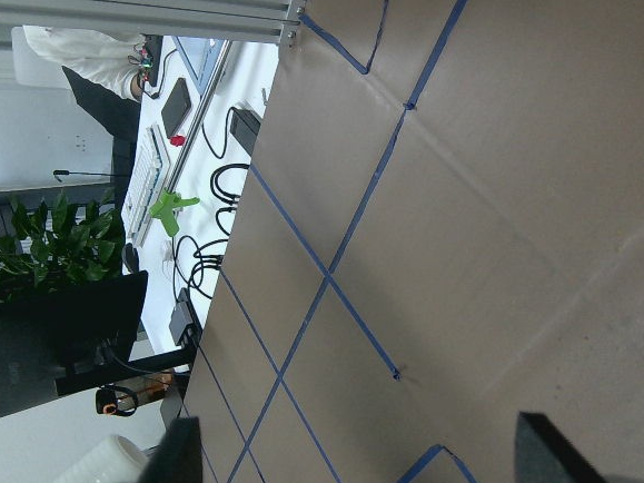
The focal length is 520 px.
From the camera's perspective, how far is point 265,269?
0.806 m

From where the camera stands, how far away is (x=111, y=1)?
49.7 cm

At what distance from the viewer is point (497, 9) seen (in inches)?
16.59

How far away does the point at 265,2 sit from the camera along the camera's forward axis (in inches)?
22.93

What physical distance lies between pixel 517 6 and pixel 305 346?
20.01 inches

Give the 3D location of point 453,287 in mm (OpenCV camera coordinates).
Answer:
(127, 45, 504)

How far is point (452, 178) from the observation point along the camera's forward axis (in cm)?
48.4

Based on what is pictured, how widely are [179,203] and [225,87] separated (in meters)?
0.276

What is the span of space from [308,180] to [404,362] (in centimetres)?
25.8

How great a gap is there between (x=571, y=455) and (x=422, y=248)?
0.414m

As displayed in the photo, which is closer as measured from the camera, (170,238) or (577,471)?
(577,471)

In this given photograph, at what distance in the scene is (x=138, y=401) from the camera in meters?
1.397

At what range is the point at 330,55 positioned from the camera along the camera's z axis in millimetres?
598

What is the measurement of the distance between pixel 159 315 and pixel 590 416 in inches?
51.32

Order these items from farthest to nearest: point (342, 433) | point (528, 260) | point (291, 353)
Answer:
point (291, 353) > point (342, 433) > point (528, 260)

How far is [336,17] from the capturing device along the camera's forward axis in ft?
1.899

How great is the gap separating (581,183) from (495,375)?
0.193 meters

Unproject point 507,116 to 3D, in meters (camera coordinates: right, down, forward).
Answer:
(0.153, -0.103, 0.428)

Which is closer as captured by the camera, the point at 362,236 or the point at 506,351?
the point at 506,351

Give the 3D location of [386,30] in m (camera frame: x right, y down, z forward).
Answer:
(0.065, -0.213, 0.522)

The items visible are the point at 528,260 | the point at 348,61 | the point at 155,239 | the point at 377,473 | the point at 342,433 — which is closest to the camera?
the point at 528,260

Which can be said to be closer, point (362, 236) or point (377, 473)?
point (362, 236)

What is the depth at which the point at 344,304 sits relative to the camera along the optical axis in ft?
2.133
